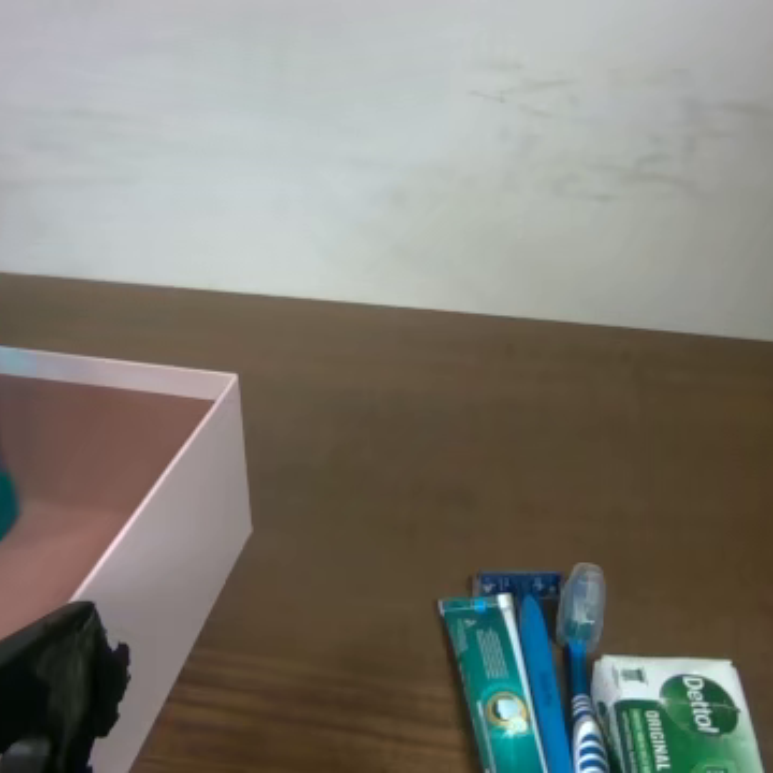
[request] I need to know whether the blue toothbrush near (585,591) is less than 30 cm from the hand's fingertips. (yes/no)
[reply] yes
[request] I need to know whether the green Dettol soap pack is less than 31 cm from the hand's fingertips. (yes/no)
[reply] yes
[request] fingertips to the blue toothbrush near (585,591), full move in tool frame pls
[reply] 6.2 cm to the right, then 13.9 cm down, then 17.0 cm forward
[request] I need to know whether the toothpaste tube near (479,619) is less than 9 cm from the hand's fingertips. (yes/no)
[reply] no
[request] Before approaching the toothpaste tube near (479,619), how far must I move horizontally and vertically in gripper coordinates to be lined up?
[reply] 1.5 cm to the right, then 15.0 cm down
